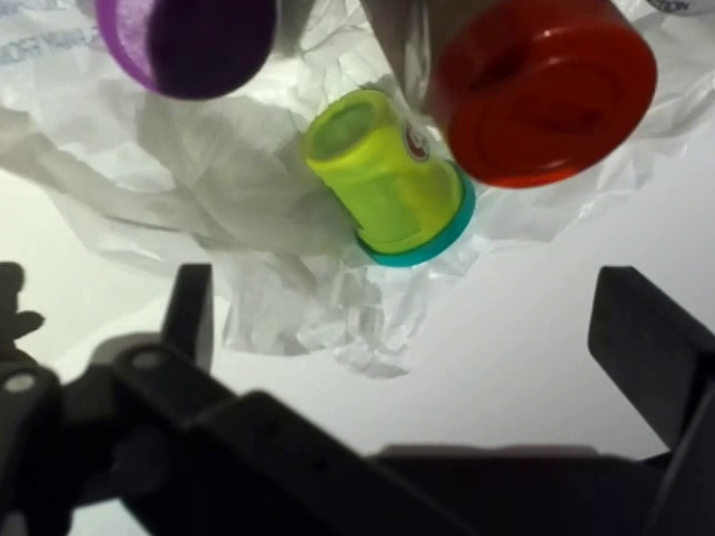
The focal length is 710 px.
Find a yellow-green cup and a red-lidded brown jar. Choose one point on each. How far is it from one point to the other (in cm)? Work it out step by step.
Yellow-green cup: at (404, 191), depth ≈ 25.5 cm
Red-lidded brown jar: at (515, 50), depth ≈ 13.6 cm
Gap across the image ≈ 2.7 cm
Depth gap = 25.5 − 13.6 = 11.9 cm
Total distance = √(gap across the image² + depth gap²) = √(2.7² + 11.9²) = 12.2 cm
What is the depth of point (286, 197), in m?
0.27
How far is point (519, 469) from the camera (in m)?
0.09
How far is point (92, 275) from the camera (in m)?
0.33
